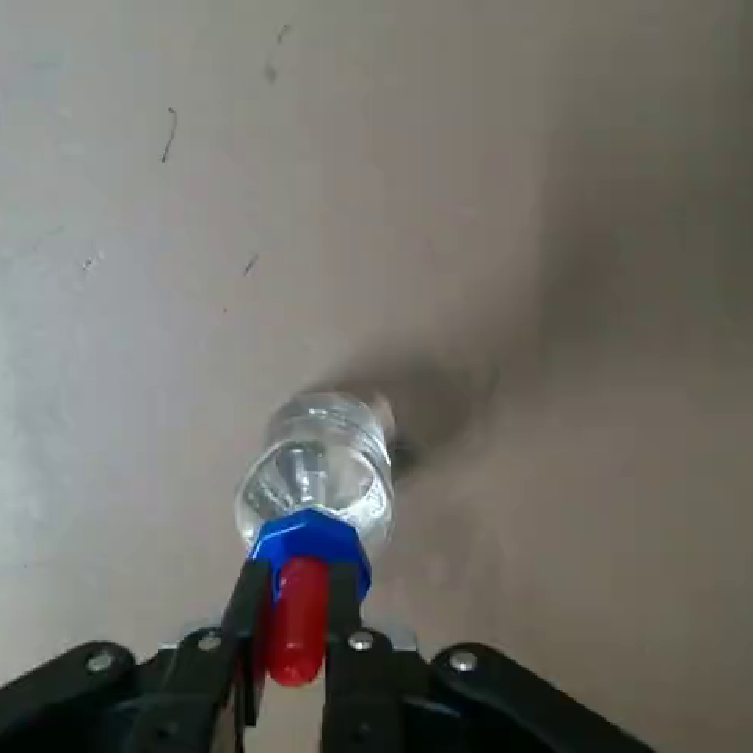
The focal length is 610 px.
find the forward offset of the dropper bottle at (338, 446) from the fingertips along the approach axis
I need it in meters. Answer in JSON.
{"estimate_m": 0.062}

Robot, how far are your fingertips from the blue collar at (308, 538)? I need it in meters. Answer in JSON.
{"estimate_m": 0.014}

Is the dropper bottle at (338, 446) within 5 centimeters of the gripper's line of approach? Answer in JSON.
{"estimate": true}

